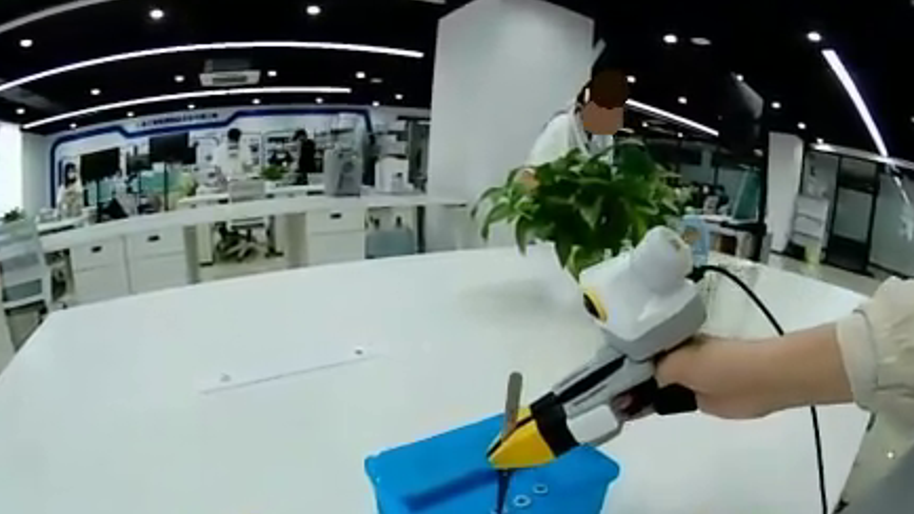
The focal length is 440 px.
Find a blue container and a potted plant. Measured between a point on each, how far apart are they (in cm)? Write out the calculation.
Blue container: pixel (432, 483), depth ≈ 35.1 cm
Potted plant: pixel (592, 205), depth ≈ 72.5 cm
Difference in the image plane ≈ 38.5 cm
Depth difference = 72.5 − 35.1 = 37.4 cm
Total distance = √(difference in the image plane² + depth difference²) = √(38.5² + 37.4²) = 53.7 cm
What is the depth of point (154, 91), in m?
3.96
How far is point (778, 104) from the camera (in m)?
4.24
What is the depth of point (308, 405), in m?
0.47
